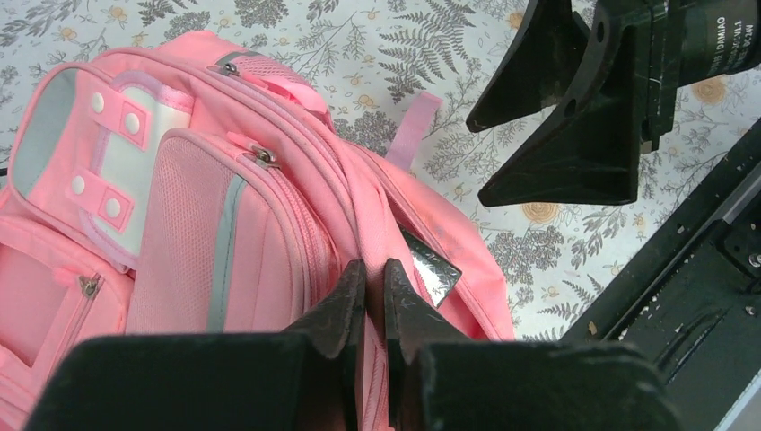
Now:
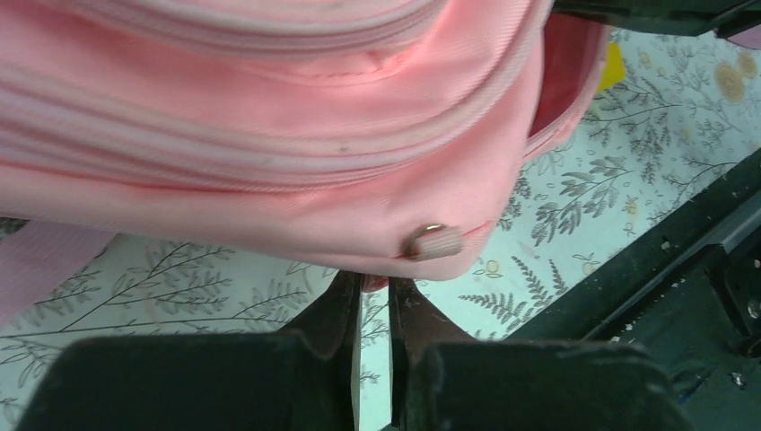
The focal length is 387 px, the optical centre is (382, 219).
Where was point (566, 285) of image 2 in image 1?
[602, 286]
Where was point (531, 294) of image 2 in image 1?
[580, 298]
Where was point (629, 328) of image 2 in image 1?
[654, 299]
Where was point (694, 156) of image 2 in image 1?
[685, 163]
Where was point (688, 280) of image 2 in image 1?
[697, 254]
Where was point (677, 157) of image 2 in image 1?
[670, 170]
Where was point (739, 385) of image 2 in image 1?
[752, 315]
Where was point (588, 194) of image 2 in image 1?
[604, 224]
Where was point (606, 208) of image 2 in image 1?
[619, 229]
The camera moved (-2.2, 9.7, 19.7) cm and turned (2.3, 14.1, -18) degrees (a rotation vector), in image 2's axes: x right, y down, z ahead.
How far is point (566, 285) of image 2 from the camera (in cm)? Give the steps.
Match in image 1: (602, 286)
Lens distortion: small
With the camera's turn undone = (602, 286) rotated by (-2.3, -14.1, 18) degrees = (462, 341)
Parallax in x = 462 - 566 = -104 px
Pixels from centre = 462 - 382 = 80 px
Depth = (focal length * move right - pixels from centre * move ahead) / parallax = (387 * (-2.2) - 80 * 19.7) / (-104) = (-851.4 - 1576) / (-104) = -2427.4 / (-104) = 23.3 cm
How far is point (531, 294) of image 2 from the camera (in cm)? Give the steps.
Match in image 1: (580, 298)
Lens distortion: small
With the camera's turn undone = (580, 298) rotated by (-2.3, -14.1, 18) degrees = (441, 347)
Parallax in x = 441 - 531 = -90 px
Pixels from centre = 441 - 382 = 59 px
Depth = (focal length * move right - pixels from centre * move ahead) / parallax = (387 * (-2.2) - 59 * 19.7) / (-90) = (-851.4 - 1162.3) / (-90) = -2013.7 / (-90) = 22.4 cm
